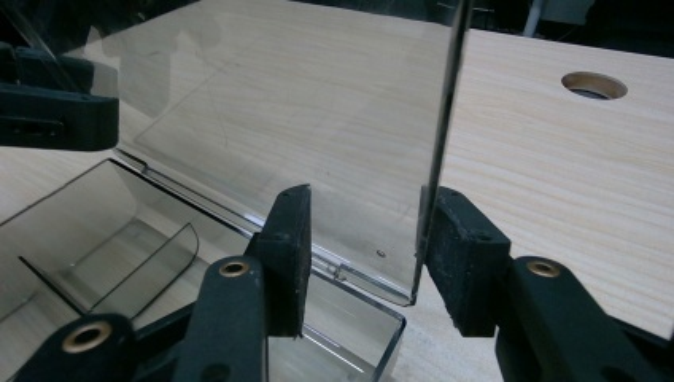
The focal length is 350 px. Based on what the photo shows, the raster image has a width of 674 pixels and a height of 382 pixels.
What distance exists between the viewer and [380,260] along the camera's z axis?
0.098 m

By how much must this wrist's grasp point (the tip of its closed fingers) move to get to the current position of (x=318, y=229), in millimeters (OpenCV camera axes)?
(-15, 6, 0)

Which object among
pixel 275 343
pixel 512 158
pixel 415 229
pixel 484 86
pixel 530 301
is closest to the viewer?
pixel 530 301

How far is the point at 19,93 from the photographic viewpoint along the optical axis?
0.402 ft

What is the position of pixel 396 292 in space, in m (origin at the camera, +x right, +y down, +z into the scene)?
(0.018, 0.030, 0.103)

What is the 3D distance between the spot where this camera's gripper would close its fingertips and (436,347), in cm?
8.3

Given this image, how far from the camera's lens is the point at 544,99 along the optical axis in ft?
0.940

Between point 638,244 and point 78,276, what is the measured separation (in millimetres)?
305

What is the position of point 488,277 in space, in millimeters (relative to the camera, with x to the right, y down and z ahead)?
(32, 18, 73)

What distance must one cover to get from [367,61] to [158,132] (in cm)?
13.5

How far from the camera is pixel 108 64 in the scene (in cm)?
13.9

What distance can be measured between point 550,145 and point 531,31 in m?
1.371

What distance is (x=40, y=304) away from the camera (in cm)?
18.0

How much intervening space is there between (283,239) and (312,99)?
31 millimetres

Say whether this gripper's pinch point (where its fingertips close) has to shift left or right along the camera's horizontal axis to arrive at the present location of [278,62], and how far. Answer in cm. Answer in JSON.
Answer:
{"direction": "left", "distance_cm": 2.1}

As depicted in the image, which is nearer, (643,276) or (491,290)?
(491,290)

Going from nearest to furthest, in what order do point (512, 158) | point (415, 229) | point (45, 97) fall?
1. point (415, 229)
2. point (45, 97)
3. point (512, 158)

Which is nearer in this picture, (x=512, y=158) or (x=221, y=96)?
(x=221, y=96)

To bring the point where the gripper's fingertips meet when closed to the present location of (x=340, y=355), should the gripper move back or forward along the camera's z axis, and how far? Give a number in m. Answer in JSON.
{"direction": "forward", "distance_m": 0.039}

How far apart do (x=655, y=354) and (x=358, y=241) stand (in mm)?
64

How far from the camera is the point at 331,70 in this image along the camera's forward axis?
0.223ft

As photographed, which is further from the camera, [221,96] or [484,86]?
[484,86]

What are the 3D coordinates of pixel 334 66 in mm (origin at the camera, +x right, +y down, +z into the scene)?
(0, -24, 67)

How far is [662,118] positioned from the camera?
0.846 ft

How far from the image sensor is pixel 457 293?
0.077m

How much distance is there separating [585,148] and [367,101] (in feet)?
0.789

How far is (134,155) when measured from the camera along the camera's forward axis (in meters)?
0.191
